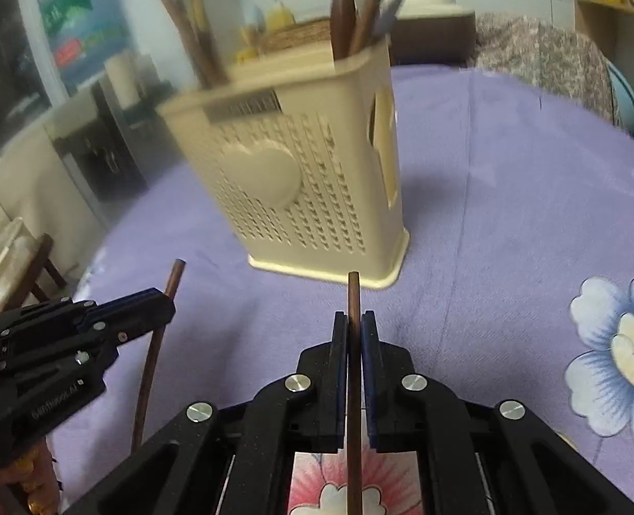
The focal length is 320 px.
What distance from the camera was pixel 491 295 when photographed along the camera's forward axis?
0.190 meters

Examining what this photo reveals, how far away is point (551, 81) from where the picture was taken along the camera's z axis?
49.1 centimetres

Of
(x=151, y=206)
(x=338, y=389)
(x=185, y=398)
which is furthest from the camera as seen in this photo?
(x=151, y=206)

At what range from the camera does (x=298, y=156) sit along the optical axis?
0.521 feet

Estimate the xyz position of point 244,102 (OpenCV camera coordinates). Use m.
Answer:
(-0.038, -0.077, 0.144)

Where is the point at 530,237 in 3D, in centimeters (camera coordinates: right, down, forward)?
(16.6, -1.4, 20.7)

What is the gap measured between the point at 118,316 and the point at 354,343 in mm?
119

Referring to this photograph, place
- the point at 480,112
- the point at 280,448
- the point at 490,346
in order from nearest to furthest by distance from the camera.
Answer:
the point at 280,448 → the point at 490,346 → the point at 480,112

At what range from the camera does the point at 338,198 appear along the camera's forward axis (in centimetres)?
17.2

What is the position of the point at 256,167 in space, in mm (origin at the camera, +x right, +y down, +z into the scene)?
(-36, -52, 177)

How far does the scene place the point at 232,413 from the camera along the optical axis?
7.3 cm

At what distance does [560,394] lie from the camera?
129 millimetres

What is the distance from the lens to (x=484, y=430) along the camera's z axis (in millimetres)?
60

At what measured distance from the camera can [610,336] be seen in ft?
0.439

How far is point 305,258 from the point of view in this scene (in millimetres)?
237

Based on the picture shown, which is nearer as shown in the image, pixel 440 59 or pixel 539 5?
pixel 440 59

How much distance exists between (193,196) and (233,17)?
3.295ft

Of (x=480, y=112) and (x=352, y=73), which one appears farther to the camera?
(x=480, y=112)

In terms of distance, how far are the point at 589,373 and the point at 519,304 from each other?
0.229ft

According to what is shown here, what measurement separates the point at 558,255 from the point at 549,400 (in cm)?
11.3

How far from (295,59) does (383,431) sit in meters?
0.211

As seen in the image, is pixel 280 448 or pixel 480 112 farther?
pixel 480 112

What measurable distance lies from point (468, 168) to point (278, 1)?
111.9 centimetres
